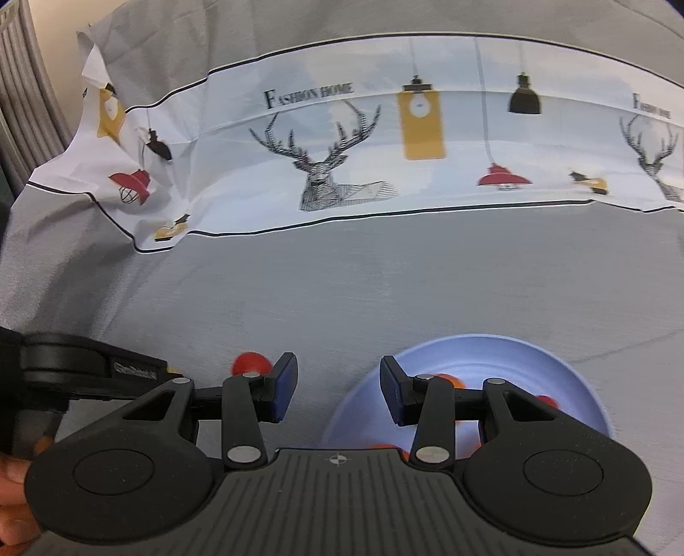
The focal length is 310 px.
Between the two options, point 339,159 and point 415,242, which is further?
point 339,159

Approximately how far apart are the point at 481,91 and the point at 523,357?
0.387m

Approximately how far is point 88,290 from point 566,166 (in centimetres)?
69.7

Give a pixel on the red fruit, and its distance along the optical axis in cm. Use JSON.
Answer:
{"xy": [250, 363], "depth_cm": 23.7}

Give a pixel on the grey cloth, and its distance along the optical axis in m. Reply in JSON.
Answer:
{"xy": [384, 278], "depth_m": 0.304}

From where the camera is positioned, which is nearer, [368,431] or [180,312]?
[368,431]

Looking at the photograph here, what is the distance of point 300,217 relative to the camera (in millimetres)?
395

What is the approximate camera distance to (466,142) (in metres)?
0.423

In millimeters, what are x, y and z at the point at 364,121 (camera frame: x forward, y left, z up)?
(429, -39, 242)

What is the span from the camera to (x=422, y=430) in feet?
0.220

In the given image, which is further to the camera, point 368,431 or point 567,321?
point 567,321

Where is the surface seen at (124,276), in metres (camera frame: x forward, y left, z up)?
(0.376, 0.298, 0.012)

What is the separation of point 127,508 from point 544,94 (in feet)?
1.901

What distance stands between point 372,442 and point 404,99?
1.421 ft

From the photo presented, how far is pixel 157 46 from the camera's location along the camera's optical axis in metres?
0.352

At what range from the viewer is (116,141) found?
13.72 inches

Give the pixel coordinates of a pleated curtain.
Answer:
(21, 85)

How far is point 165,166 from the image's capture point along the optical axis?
0.444m

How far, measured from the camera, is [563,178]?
0.367m

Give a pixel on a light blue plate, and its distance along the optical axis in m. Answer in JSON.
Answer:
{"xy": [555, 368], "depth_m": 0.187}

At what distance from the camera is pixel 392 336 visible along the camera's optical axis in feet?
0.855
